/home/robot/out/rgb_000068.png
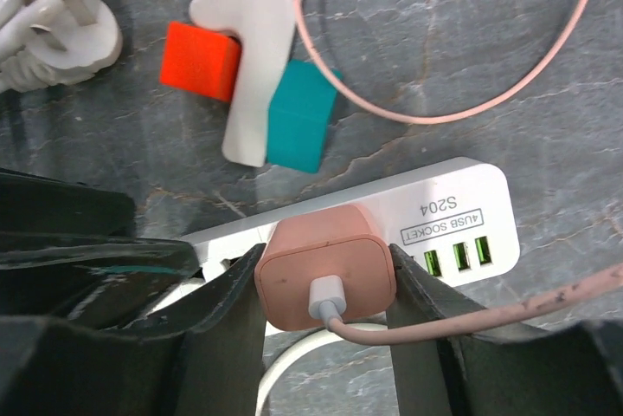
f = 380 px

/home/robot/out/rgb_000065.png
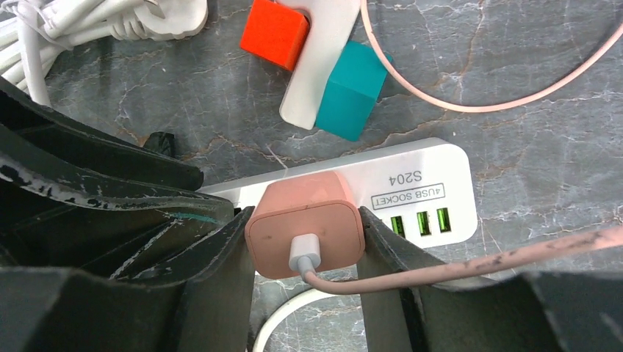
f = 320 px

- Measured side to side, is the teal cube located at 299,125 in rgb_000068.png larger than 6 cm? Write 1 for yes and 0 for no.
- 0
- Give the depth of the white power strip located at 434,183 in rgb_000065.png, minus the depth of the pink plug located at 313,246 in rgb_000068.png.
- 3.4 cm
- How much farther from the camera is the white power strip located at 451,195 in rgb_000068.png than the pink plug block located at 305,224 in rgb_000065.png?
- 3.8 cm
